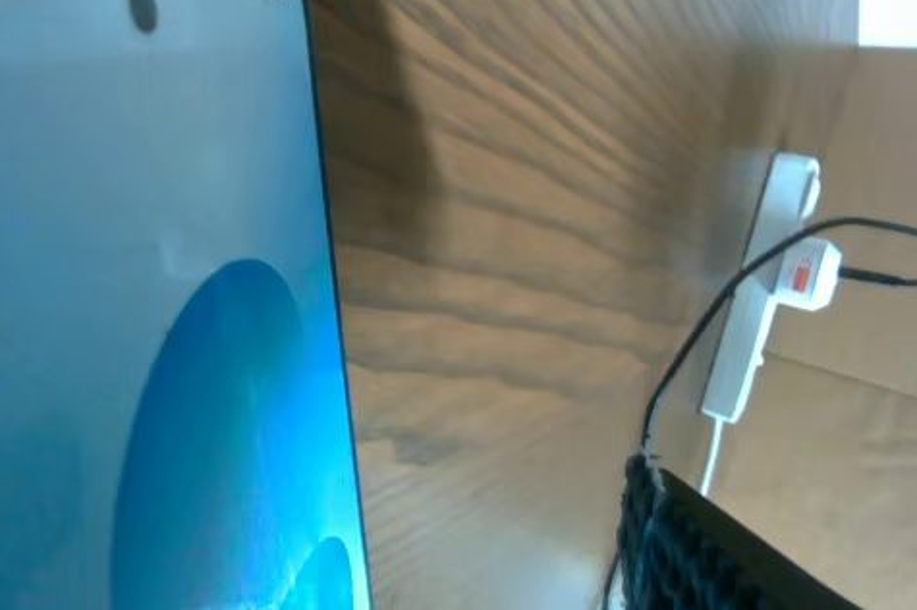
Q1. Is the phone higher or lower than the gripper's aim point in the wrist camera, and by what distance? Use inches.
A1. 1.0 inches up

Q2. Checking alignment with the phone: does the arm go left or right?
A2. Left

